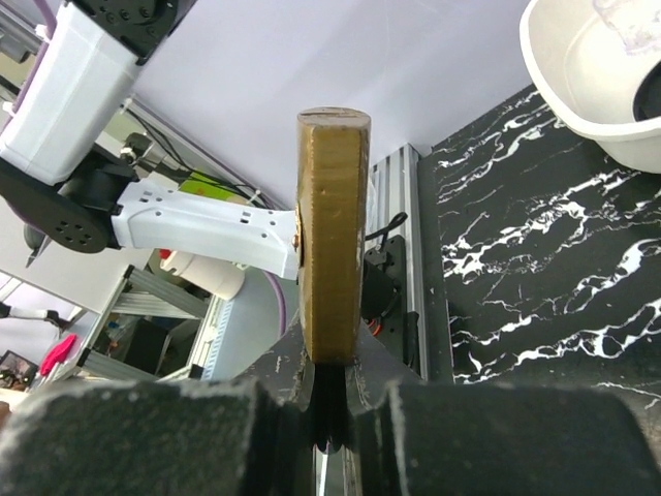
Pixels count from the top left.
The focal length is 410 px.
Which is nearer in depth, point <3, 240> or point <434, 314>?
point <434, 314>

If I'm looking through this camera, how far away is point <382, 264> (centimetres)? No need to be exact.
55

How far off is point <138, 106> from point <288, 376> (centimetres)? No need to be exact.
72

Guess how far point <129, 316> is from the lens. Measure in centimetres. No need to be exact.
274

Any idea how far point <609, 255> is from point <434, 314> (centimetres)? No need to be exact.
18

depth of point <288, 376>
Measure in centimetres. No need to be exact.
8

distance from point <129, 316> to point <382, 264> (centimetres)? No need to be exact.
267

Estimate depth: point <138, 106>. Measure in centimetres. No need to be exact.
67

